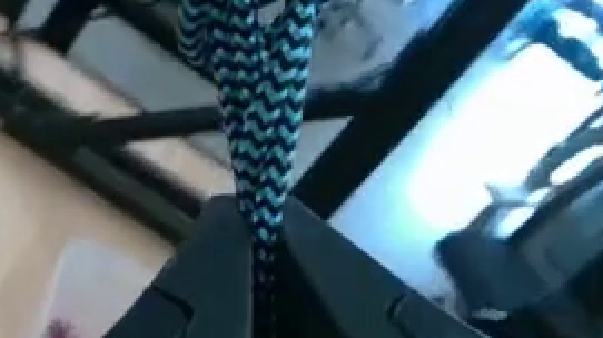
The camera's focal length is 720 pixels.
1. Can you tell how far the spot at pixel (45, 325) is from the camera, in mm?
About 519 millimetres from the camera.
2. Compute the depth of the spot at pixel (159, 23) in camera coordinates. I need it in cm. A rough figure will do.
I'd say 93 centimetres.
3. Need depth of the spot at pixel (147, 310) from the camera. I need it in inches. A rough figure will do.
Somewhere near 3 inches.
